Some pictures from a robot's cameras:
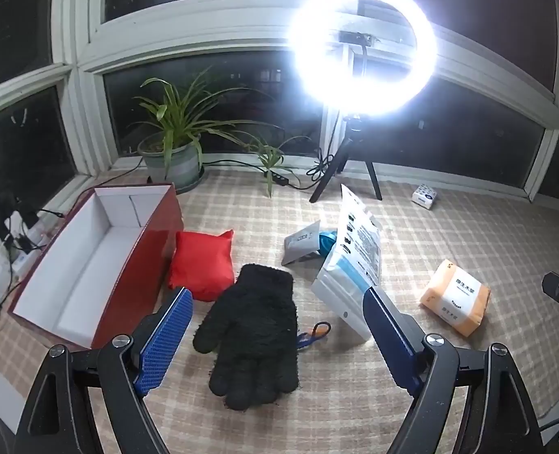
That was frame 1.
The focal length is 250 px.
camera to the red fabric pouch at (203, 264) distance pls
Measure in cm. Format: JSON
{"estimate_cm": 34.3}
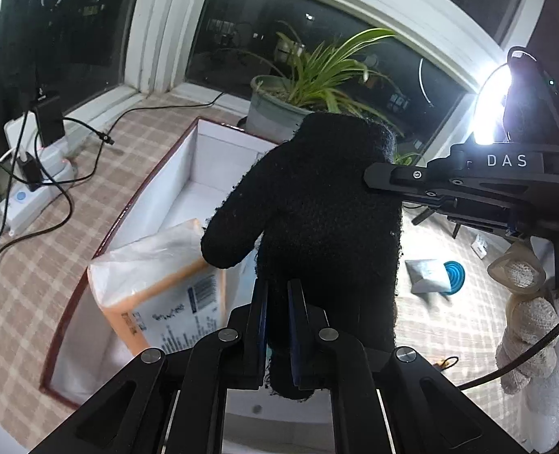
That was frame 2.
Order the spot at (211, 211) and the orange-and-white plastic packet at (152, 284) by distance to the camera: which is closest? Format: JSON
{"estimate": "orange-and-white plastic packet at (152, 284)"}
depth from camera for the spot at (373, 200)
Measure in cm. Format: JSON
{"estimate_cm": 15.0}
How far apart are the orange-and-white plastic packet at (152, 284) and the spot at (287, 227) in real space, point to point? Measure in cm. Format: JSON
{"estimate_cm": 8.4}
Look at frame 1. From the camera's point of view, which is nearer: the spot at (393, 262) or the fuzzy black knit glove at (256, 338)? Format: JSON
{"estimate": "fuzzy black knit glove at (256, 338)"}
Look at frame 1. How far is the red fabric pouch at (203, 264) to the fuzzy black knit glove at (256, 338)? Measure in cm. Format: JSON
{"estimate_cm": 12.8}
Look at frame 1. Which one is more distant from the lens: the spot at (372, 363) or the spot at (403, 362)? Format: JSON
{"estimate": "spot at (372, 363)"}
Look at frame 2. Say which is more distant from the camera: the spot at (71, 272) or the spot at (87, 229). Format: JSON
{"estimate": "spot at (87, 229)"}
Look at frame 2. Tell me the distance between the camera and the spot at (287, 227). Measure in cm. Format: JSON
{"estimate_cm": 15.0}
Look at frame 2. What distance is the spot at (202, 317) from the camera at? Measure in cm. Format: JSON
{"estimate_cm": 16.3}
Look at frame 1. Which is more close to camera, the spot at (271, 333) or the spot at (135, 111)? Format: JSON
{"estimate": "spot at (271, 333)"}
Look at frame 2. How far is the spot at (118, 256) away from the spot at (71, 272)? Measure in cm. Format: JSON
{"estimate_cm": 14.6}
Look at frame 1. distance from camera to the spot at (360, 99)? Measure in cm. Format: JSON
{"estimate_cm": 40.6}
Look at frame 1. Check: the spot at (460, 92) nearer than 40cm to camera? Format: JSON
{"estimate": false}
